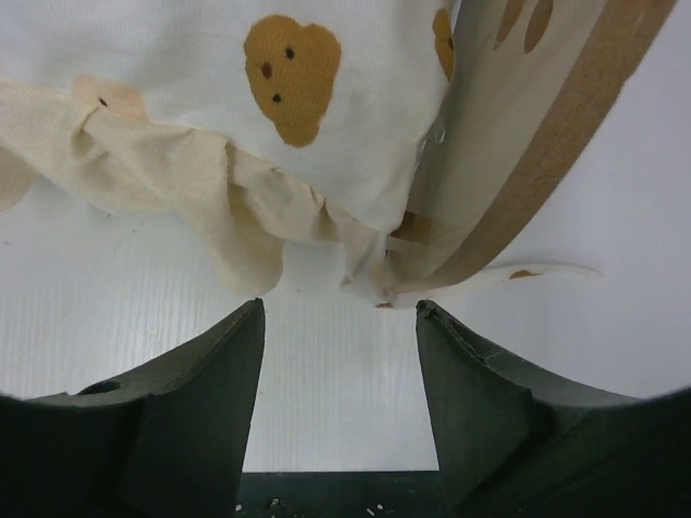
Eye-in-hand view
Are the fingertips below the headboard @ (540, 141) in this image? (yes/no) yes
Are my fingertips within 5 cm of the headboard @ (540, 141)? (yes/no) no
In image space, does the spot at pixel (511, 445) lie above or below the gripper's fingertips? below
